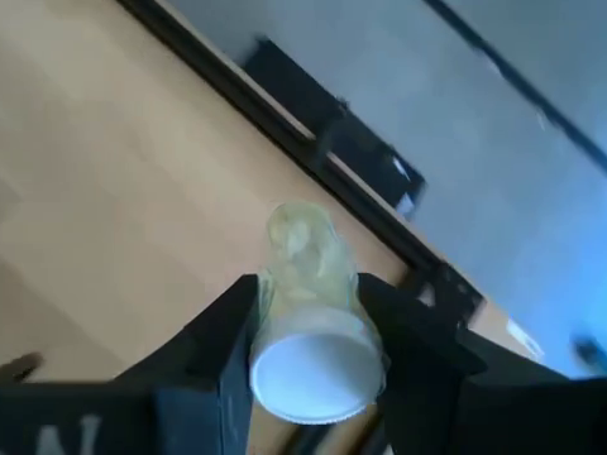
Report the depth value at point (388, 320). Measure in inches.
3.3
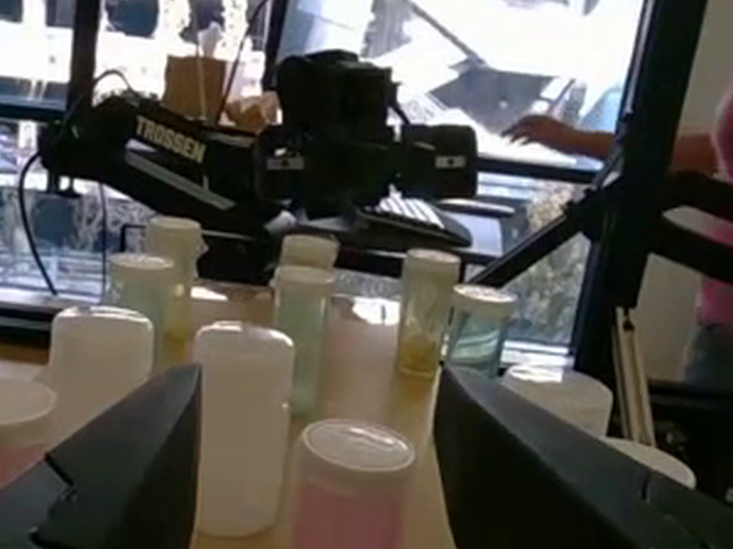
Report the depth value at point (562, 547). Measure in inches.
2.9
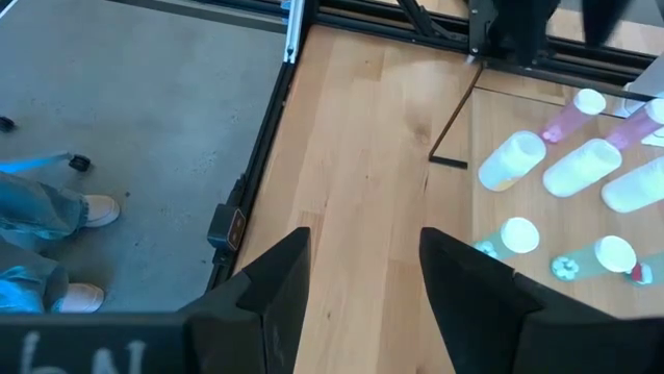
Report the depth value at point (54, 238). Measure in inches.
45.7
